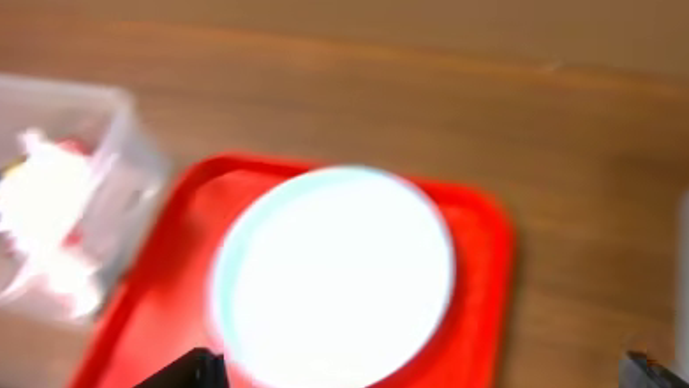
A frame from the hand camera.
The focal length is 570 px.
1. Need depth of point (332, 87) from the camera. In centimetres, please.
Its depth is about 57.3 centimetres.
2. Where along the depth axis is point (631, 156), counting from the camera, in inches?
It's 18.1 inches away.
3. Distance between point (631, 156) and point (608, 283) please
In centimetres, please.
It comes to 11.9 centimetres.
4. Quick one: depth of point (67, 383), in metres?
Point (67, 383) sits about 0.474 metres away.
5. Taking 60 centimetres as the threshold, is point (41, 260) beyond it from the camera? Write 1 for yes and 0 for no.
0
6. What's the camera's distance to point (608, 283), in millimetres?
It's roughly 413 millimetres from the lens.
